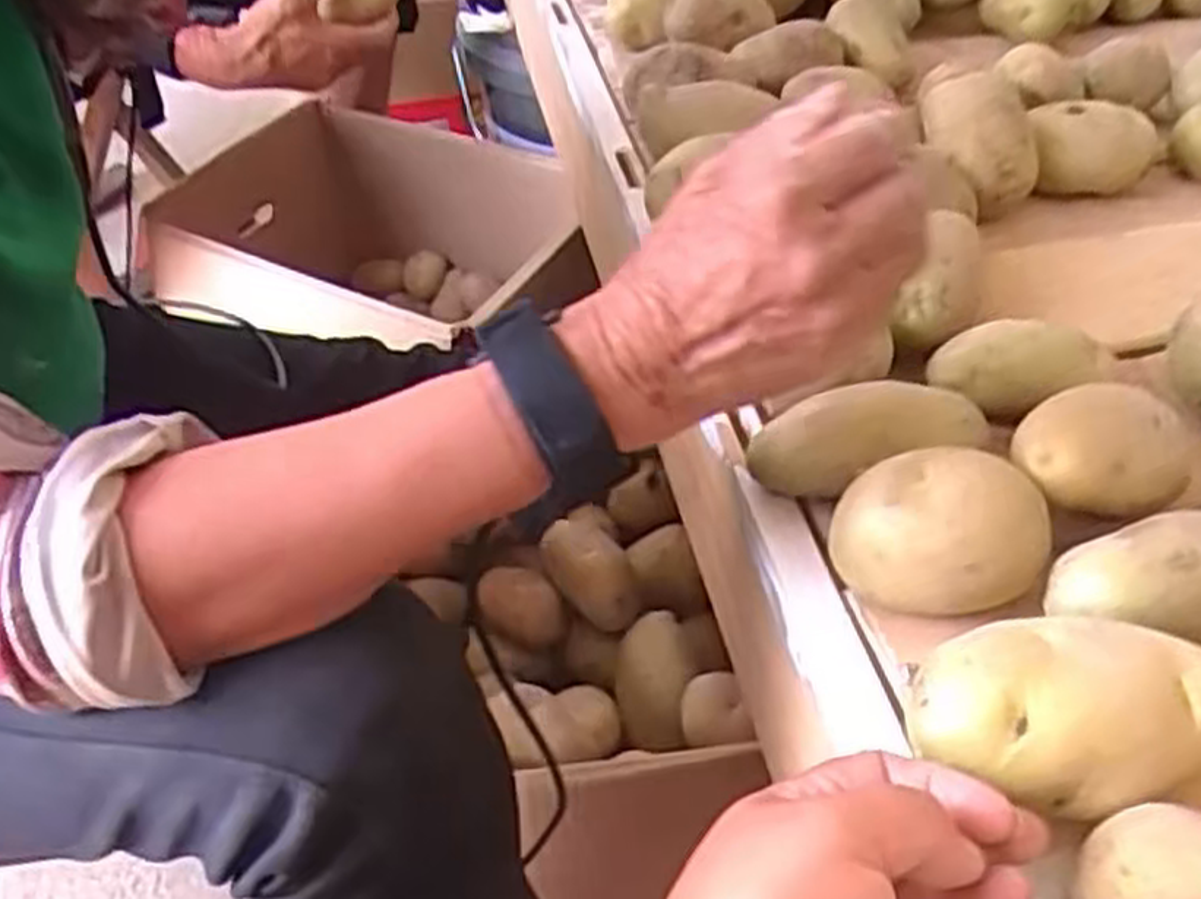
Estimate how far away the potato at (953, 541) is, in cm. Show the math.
Edges: (827, 535), (1051, 535)
True size ~ 8.3 cm
Size in pixels = 1051 - 827 = 224 px
Focal length ~ 1120 px
Depth = focal length * true size / size in pixels = 1120 * 8.3 / 224 = 41.5 cm
